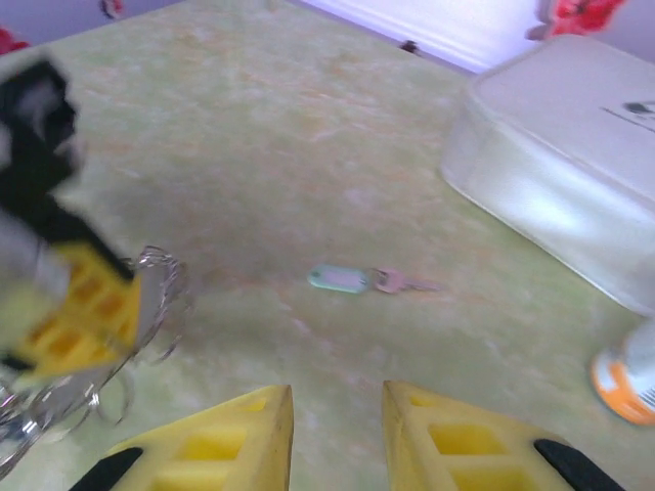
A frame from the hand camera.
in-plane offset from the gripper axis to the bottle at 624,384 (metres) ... 0.189 to the right / 0.117 down
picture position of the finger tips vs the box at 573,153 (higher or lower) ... lower
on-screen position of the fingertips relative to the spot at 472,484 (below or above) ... above
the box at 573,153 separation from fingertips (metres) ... 0.309
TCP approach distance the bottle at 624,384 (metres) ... 0.126
